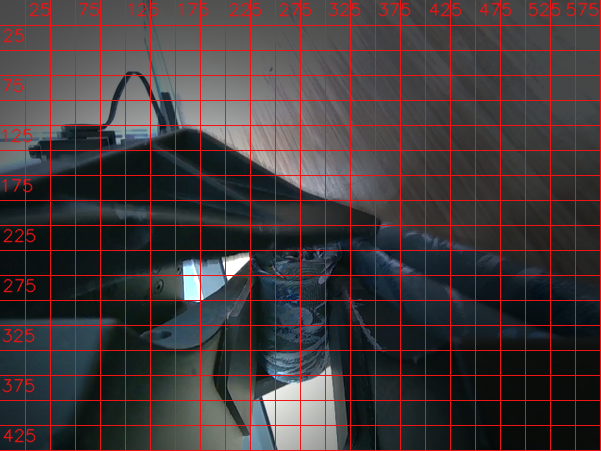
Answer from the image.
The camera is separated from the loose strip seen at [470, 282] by 3.5 inches.
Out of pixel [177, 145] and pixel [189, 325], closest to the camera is pixel [189, 325].
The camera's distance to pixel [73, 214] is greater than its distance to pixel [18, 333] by 1.7 inches.
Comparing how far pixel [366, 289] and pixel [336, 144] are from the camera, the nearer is pixel [366, 289].
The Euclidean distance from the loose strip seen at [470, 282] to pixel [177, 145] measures 4.1 inches.
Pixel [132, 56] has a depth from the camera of 25.5 inches.
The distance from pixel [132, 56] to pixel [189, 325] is 27.8 inches.
